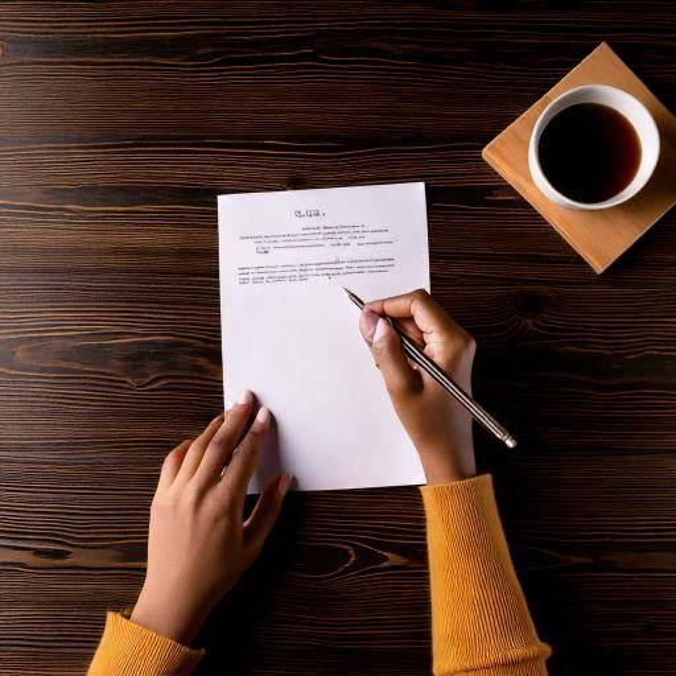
The white coffee cup is how far from the camera?
Answer: Looks like 76.0cm.
Before I do anything, I need to know how wide the silver pen near (444, 380) is.
Answer: Around 0.9cm across.
distance from camera to the silver pen near (444, 380)?
Answer: Looks like 74.2cm.
